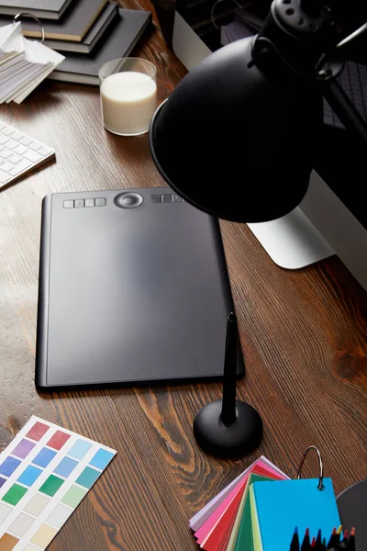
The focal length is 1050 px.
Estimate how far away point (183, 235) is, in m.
1.403
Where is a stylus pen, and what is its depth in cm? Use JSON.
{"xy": [229, 373], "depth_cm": 111.2}
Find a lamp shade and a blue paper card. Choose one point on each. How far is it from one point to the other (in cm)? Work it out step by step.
Lamp shade: at (238, 136), depth ~ 86.7 cm
Blue paper card: at (294, 511), depth ~ 104.4 cm
Offset in the image plane ~ 35.6 cm
Depth offset = 104.4 - 86.7 = 17.7 cm
Straight-line distance = sqrt(offset in the image plane**2 + depth offset**2) = sqrt(35.6**2 + 17.7**2) = 39.8 cm
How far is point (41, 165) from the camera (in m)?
1.562
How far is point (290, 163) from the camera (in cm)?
89.4
